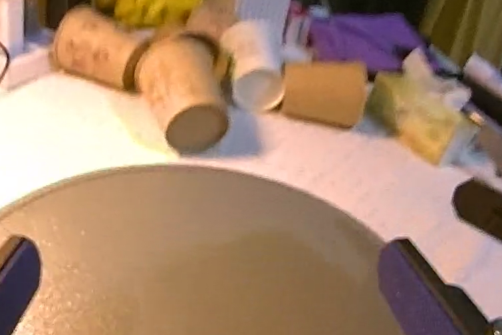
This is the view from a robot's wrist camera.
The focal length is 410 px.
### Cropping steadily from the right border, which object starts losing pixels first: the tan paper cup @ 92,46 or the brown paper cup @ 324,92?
the brown paper cup

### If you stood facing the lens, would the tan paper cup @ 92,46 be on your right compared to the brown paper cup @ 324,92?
yes

